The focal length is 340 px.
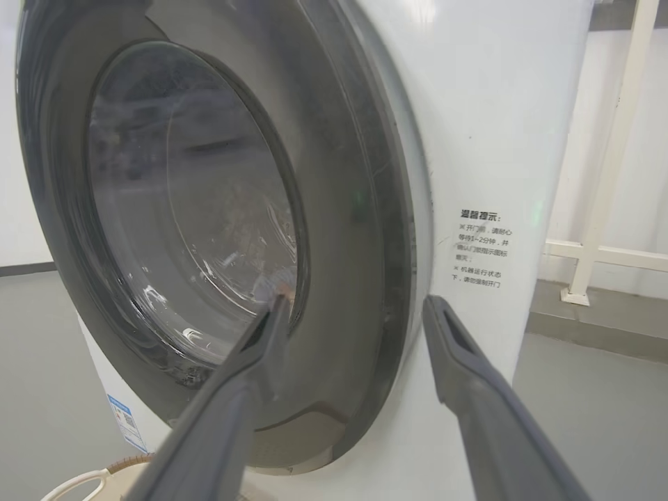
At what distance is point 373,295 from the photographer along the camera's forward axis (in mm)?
191

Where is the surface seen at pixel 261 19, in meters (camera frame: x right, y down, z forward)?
(-0.038, -0.121, 0.178)

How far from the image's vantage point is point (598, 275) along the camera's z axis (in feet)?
3.094

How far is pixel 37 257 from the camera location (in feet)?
4.670

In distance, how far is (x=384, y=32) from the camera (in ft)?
0.621

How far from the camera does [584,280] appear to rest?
88.4 centimetres

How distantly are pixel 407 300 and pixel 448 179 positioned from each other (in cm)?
7.3

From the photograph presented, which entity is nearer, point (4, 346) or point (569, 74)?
point (569, 74)

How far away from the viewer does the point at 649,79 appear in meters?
0.728

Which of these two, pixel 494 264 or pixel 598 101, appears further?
pixel 598 101

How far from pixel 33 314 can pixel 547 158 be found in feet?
4.478

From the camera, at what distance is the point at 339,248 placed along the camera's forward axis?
19.6cm

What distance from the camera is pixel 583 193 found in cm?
85.4

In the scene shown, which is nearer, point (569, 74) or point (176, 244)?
point (569, 74)

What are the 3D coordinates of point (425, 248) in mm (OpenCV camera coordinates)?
(58, -1, 215)

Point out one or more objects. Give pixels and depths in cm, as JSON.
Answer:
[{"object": "basket", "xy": [102, 480], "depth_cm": 41.6}, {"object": "white railing", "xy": [602, 175], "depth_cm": 80.0}]

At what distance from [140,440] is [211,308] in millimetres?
349

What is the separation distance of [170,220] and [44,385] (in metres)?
0.688
